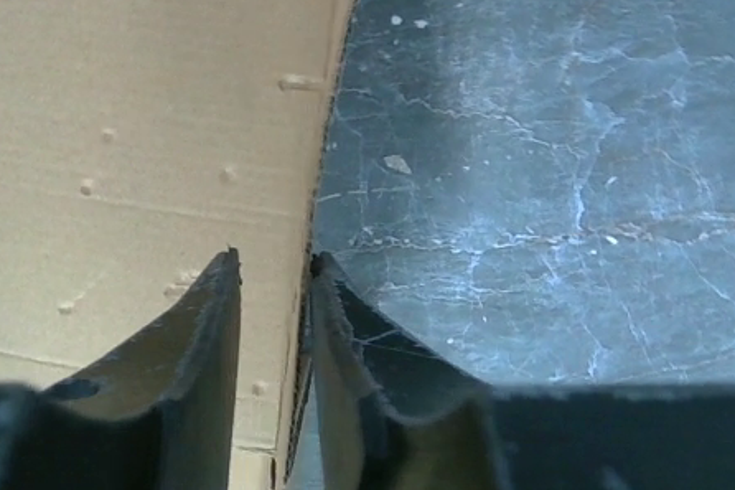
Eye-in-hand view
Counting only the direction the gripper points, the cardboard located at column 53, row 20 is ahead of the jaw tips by 81 mm.
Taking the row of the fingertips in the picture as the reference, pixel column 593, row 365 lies below it.
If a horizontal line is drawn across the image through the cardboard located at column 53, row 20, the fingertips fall below it.
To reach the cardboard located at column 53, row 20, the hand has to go left.
